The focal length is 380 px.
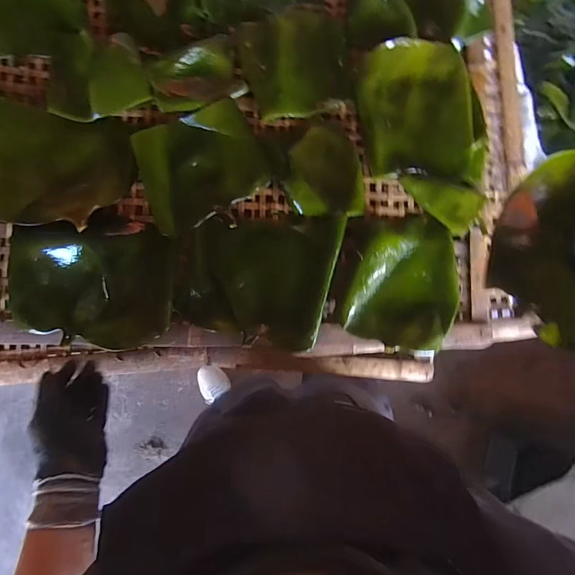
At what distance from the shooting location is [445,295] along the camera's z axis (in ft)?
1.95

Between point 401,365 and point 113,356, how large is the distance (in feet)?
1.61

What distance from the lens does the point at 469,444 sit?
152.6cm

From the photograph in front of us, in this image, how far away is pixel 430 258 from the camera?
596mm

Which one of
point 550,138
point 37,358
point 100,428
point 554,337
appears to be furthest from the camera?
point 550,138

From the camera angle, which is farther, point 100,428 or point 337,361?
point 337,361

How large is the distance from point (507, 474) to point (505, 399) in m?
0.27

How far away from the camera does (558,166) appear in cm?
47.1

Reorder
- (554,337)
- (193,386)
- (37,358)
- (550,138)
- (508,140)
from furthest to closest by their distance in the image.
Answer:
(193,386) > (550,138) > (508,140) > (37,358) > (554,337)

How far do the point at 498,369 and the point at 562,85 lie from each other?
38.83 inches

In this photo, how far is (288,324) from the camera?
56.0 cm

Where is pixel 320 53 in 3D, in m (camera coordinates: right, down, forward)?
(0.053, -0.376, 0.607)

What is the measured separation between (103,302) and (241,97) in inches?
14.83

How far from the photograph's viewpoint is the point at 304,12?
59.0cm

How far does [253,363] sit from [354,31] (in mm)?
557

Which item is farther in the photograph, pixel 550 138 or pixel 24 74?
pixel 550 138

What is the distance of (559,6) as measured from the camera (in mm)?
1246

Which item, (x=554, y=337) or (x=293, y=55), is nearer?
(x=554, y=337)

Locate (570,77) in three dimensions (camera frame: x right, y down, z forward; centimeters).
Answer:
(84.8, -62.9, 116.1)

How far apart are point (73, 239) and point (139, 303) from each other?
0.13 m

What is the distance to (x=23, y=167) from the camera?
55.6cm

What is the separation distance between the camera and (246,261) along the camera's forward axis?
0.56 metres

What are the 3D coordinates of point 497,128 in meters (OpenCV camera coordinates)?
(0.370, -0.281, 0.682)
